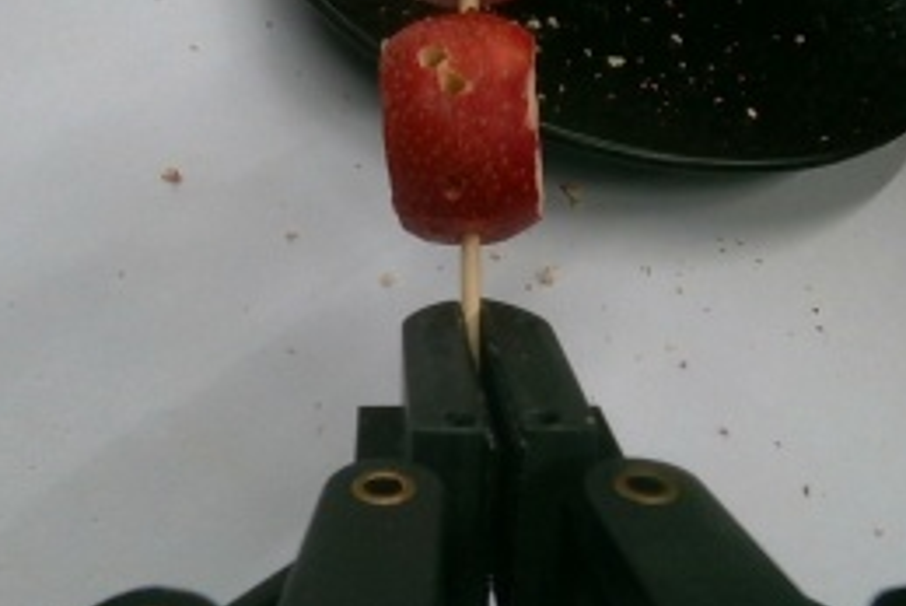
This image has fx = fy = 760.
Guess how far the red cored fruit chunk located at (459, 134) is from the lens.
8.8 centimetres
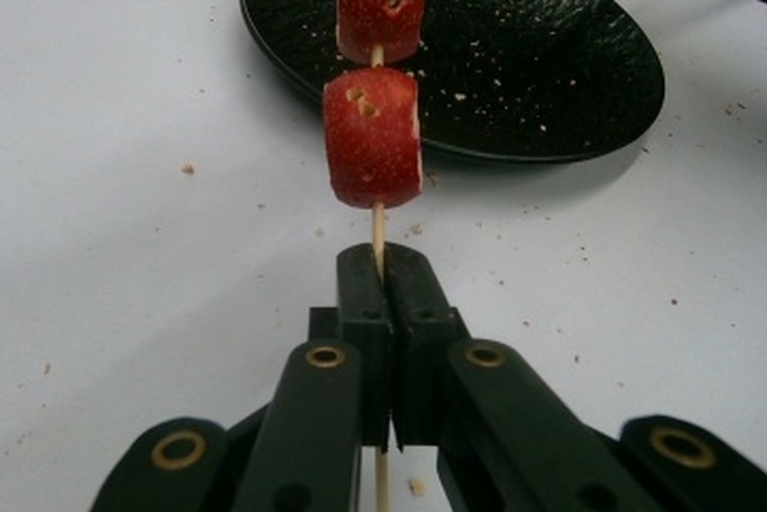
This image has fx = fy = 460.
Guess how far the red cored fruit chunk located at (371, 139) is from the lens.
8.8 centimetres
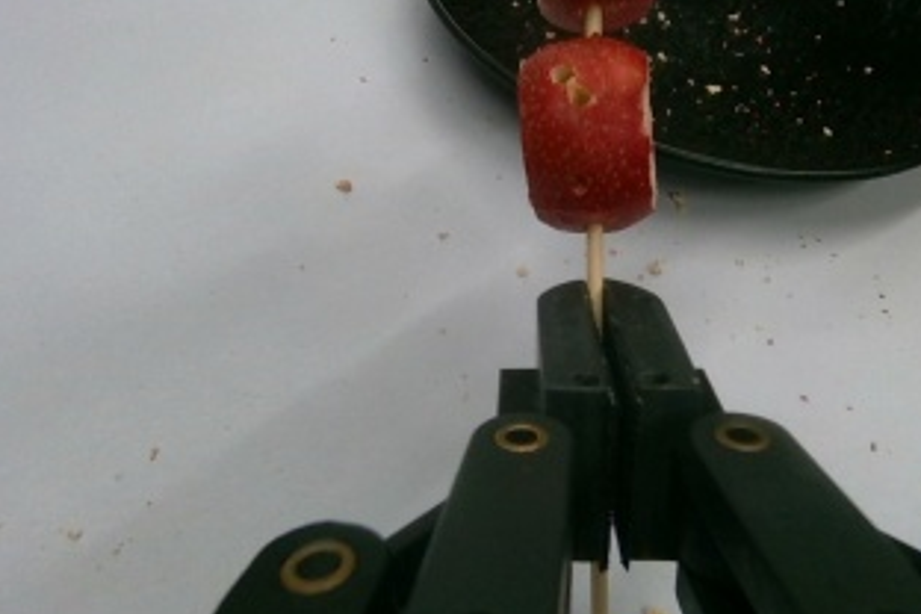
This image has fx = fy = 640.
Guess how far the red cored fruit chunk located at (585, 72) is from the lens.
8.1 centimetres
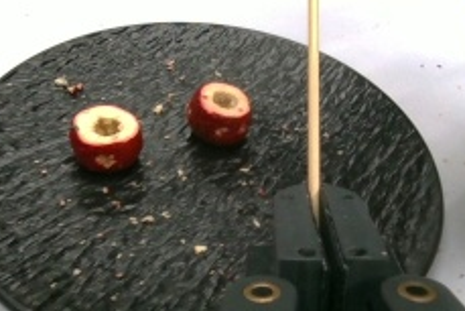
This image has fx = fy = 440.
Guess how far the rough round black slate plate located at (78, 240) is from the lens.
16.2 centimetres
